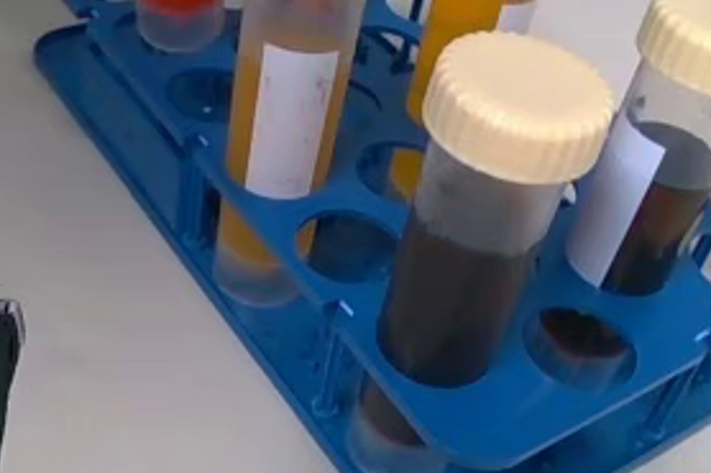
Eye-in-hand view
Q: Before I pick it up, is the cream cap at column 517, row 108 wider than 0.022 metres? (Y/N)
A: Y.
